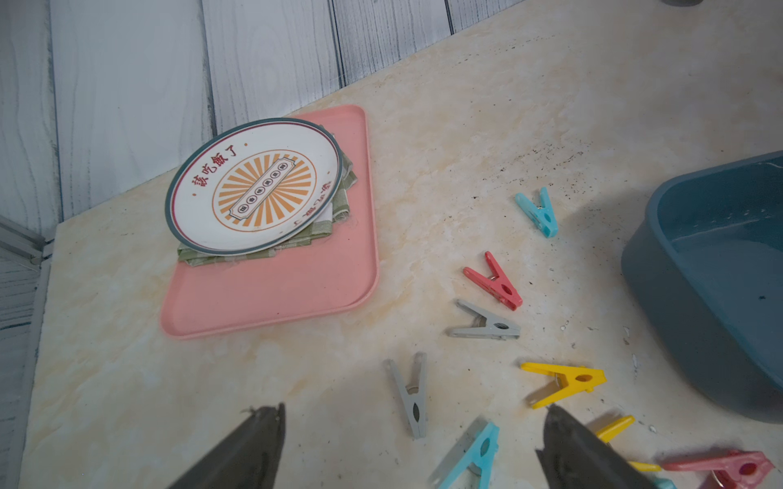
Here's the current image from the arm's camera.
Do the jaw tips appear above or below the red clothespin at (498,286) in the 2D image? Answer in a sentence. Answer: The jaw tips appear below the red clothespin at (498,286) in the 2D image.
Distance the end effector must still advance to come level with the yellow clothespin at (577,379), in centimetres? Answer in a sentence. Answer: The fingertips would come level with the yellow clothespin at (577,379) after a forward move of 8.0 cm.
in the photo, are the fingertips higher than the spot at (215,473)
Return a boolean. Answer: True.
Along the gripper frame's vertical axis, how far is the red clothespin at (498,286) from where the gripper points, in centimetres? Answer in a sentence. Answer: In the gripper's own frame, the vertical correction needed to align with the red clothespin at (498,286) is 4.0 cm down.
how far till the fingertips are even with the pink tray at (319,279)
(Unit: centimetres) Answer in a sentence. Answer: In the gripper's forward direction, the gap from the tips to the pink tray at (319,279) measures 17.2 cm.
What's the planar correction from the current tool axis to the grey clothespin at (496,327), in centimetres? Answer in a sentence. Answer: Aligning the claw with the grey clothespin at (496,327) in gripper coordinates takes 7.9 cm to the right and 6.1 cm down.
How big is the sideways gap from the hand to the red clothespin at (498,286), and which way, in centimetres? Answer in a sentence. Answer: To be in line with the red clothespin at (498,286), the fingertips should slide 8.5 cm to the right.
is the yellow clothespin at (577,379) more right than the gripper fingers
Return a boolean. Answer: True
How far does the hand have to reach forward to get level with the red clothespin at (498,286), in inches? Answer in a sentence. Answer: The remaining forward travel before the fingers are even with the red clothespin at (498,286) is 5.4 in.
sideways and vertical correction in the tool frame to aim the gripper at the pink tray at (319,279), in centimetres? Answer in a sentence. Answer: Aligning the claw with the pink tray at (319,279) in the gripper's own frame takes 8.0 cm to the left and 5.3 cm down.
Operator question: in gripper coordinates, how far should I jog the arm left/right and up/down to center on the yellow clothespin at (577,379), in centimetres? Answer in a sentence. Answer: The in-plane displacement from the gripper axis to the yellow clothespin at (577,379) amounts to 13.1 cm to the right and 7.9 cm down.
